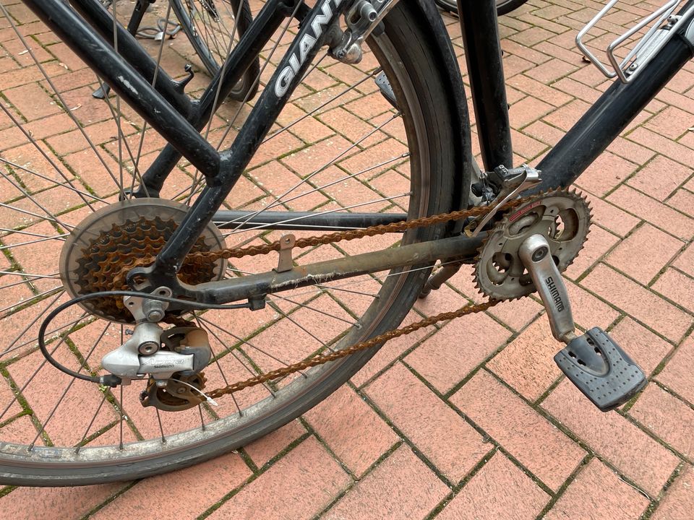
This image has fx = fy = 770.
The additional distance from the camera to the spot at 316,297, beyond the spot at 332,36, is 21.0 inches.
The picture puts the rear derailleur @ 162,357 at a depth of 33.1 inches.
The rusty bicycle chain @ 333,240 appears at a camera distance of 35.4 inches.
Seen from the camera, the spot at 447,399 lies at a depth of 46.1 inches.
